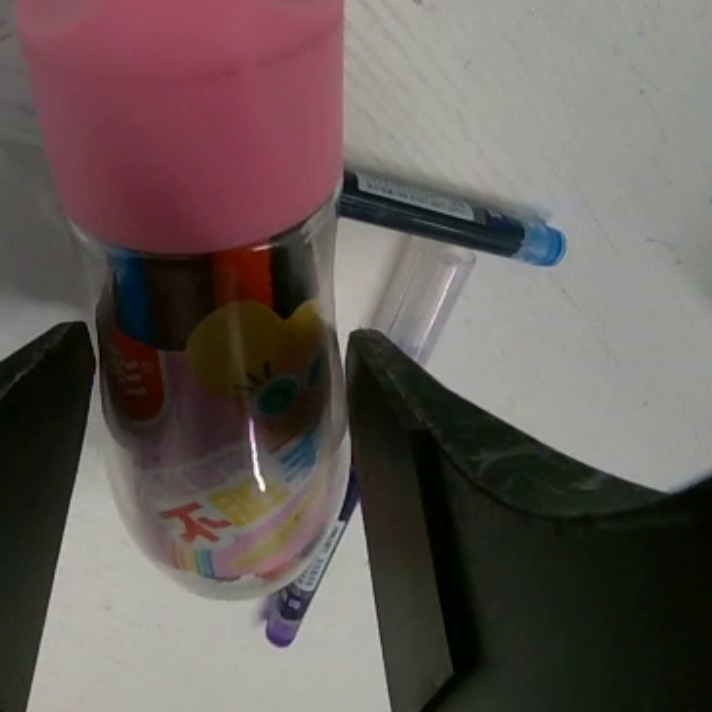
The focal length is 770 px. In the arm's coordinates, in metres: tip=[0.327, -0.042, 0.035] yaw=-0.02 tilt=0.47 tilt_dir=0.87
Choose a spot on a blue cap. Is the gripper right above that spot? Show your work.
Blue cap: at (545, 240)
Going straight down, the gripper lands at: (215, 343)
Offset right in the picture ≈ 0.081 m
Offset up in the picture ≈ 0.005 m
Picture right, in the arm's axes = (cos(yaw), sin(yaw)) = (cos(-0.02), sin(-0.02)) = (1.000, -0.020)
Picture up, in the arm's axes = (-sin(yaw), cos(yaw)) = (0.020, 1.000)
Move = offset right · picture right + offset up · picture up = 0.081 · (1.000, -0.020) + 0.005 · (0.020, 1.000) = (0.081, 0.003) m
Target = tip + move = (0.327, -0.042) + (0.081, 0.003) = (0.408, -0.039) m
Length of the move = √(0.081² + 0.003²) = 0.081 m
Lined up (within 0.02 m)? 0.081 ≥ 0.02, so no
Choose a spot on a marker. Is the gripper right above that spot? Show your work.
Marker: at (381, 201)
Going straight down, the gripper lands at: (215, 343)
Offset right in the picture ≈ 0.039 m
Offset up in the picture ≈ 0.021 m
Picture right, in the arm's axes = (cos(yaw), sin(yaw)) = (cos(-0.02), sin(-0.02)) = (1.000, -0.020)
Picture up, in the arm's axes = (-sin(yaw), cos(yaw)) = (0.020, 1.000)
Move = offset right · picture right + offset up · picture up = 0.039 · (1.000, -0.020) + 0.021 · (0.020, 1.000) = (0.039, 0.020) m
Target = tip + move = (0.327, -0.042) + (0.039, 0.020) = (0.366, -0.022) m
Length of the move = √(0.039² + 0.020²) = 0.044 m
Lined up (within 0.02 m)? 0.044 ≥ 0.02, so no
